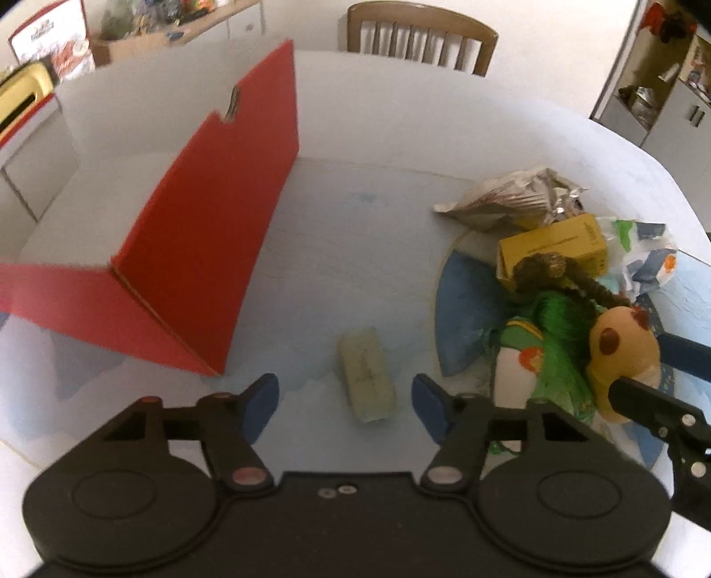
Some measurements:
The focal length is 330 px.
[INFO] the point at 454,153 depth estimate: 28.1cm
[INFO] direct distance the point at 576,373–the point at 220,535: 16.8cm
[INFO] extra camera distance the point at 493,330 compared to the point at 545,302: 3.0cm
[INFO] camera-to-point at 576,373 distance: 13.8cm
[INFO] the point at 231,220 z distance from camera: 15.8cm
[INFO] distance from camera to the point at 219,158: 13.0cm
